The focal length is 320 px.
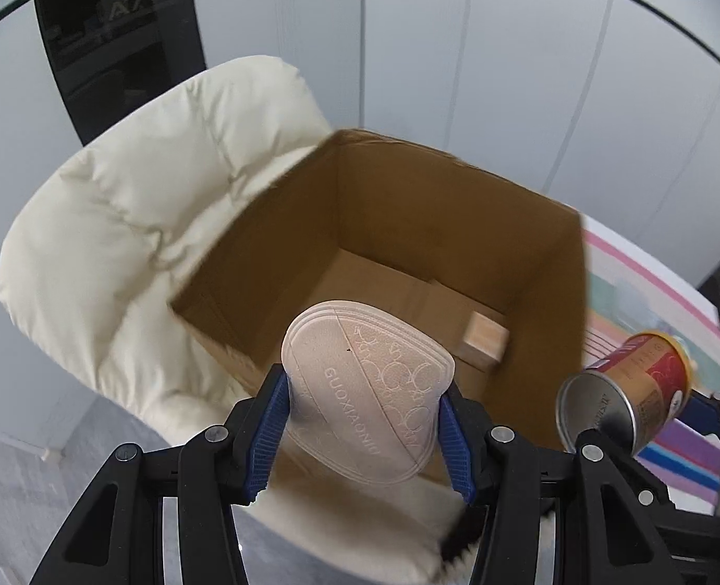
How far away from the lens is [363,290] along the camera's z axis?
47.0 cm

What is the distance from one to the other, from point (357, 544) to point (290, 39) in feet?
3.861

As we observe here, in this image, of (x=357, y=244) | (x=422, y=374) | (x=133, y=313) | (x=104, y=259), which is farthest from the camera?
(x=357, y=244)

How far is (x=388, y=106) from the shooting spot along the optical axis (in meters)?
1.248

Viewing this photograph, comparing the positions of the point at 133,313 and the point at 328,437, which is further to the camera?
the point at 133,313

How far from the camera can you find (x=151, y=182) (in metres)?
0.301

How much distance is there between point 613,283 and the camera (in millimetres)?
446

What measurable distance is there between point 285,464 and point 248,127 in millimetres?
426

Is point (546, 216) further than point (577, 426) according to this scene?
Yes

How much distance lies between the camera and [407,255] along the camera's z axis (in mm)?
453

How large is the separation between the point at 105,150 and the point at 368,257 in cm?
40.1

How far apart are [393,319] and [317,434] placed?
5.0 cm

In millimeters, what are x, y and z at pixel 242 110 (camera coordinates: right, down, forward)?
(-160, -248, 366)

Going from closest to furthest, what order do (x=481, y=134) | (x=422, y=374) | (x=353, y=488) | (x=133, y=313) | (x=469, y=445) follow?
(x=469, y=445)
(x=422, y=374)
(x=133, y=313)
(x=353, y=488)
(x=481, y=134)

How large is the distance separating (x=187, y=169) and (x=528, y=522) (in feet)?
1.409

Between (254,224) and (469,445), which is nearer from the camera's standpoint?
(469,445)

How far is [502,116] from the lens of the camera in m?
0.998

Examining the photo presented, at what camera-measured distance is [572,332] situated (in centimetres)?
22.7

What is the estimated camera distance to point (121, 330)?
0.885 ft

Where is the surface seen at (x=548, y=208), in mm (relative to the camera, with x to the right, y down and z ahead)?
(200, -89, 292)

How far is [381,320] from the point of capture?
3.92 inches

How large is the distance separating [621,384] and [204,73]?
511mm

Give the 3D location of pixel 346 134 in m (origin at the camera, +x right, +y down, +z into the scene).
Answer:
(-0.015, -0.181, 0.337)
